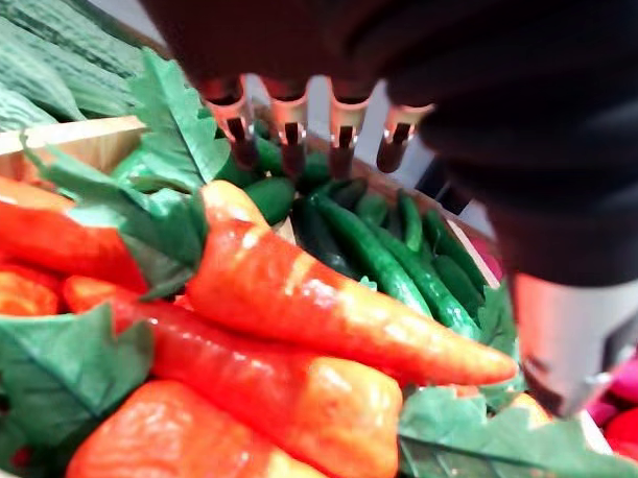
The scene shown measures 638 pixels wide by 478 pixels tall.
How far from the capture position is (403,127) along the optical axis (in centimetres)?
15.4

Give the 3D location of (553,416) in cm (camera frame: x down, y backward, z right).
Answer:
(3.1, -5.4, 4.1)

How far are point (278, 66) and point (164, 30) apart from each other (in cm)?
3.2

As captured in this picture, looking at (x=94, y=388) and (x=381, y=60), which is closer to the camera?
(x=94, y=388)

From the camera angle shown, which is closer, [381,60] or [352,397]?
[352,397]

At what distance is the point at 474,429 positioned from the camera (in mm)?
49

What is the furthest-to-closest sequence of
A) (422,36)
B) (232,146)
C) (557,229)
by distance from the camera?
(232,146)
(557,229)
(422,36)

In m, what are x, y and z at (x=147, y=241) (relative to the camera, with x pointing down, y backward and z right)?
(0.000, -0.056, -0.030)

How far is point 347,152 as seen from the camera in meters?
0.182

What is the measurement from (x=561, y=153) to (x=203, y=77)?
3.01 inches

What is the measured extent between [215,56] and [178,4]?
0.011 metres

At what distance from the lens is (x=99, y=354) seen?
0.047m

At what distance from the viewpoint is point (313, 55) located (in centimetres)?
7.9

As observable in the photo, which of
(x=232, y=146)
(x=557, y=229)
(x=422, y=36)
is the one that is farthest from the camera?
(x=232, y=146)

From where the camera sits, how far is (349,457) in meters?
0.045

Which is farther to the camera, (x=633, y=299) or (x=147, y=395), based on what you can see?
(x=633, y=299)

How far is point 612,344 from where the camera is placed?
0.224 ft

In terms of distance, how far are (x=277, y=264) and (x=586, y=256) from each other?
0.062 meters

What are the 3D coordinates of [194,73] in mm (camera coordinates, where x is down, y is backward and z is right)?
(-38, -74, -28)

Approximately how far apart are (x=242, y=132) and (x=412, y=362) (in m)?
0.135

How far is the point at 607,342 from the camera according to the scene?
68 millimetres

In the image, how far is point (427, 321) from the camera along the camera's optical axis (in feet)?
0.195
